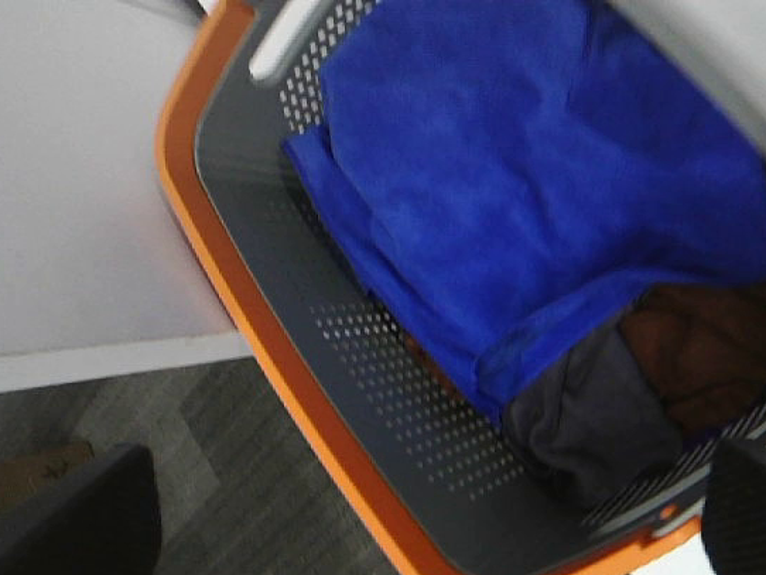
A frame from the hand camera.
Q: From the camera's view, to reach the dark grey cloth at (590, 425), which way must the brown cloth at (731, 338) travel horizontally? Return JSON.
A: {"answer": "left"}
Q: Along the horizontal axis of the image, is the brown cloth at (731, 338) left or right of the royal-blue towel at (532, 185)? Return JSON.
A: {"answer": "right"}
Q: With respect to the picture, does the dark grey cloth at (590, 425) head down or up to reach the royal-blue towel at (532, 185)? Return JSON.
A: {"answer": "up"}
